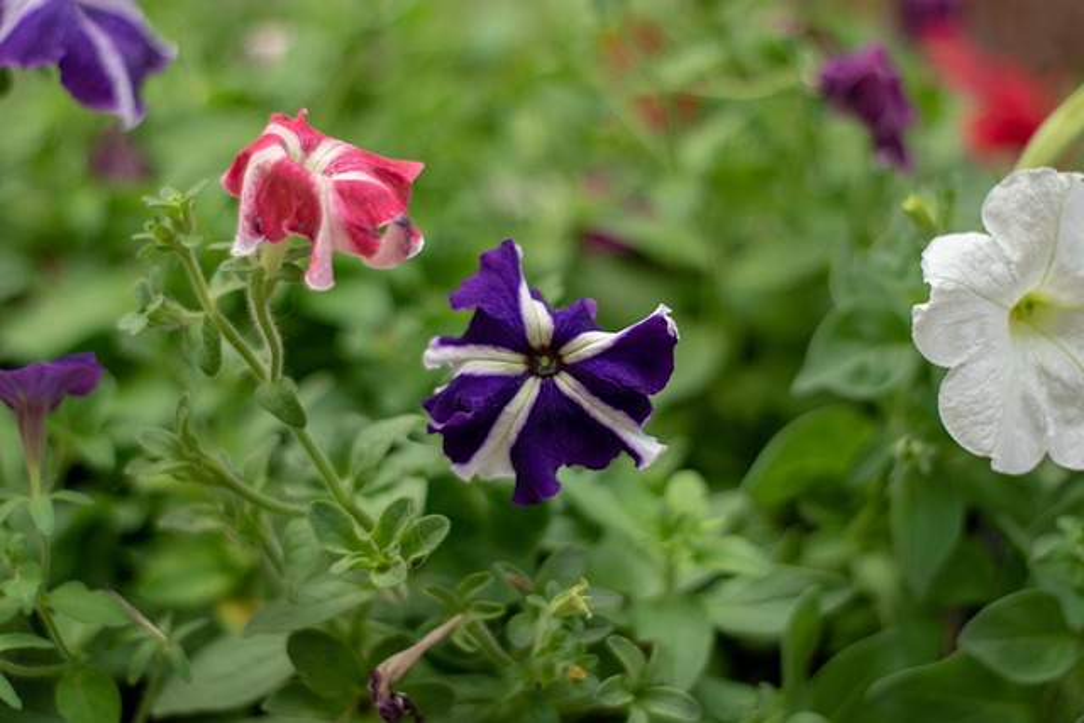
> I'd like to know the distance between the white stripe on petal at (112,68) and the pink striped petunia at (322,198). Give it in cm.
12.6 centimeters.
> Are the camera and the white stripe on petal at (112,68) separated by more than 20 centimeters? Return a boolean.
True
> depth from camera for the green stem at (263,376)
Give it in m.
0.425 meters.
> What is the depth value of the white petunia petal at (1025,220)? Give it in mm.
434 millimeters.
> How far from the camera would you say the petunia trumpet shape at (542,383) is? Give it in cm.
42.5 centimeters.
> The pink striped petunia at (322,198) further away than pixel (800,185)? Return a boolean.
False
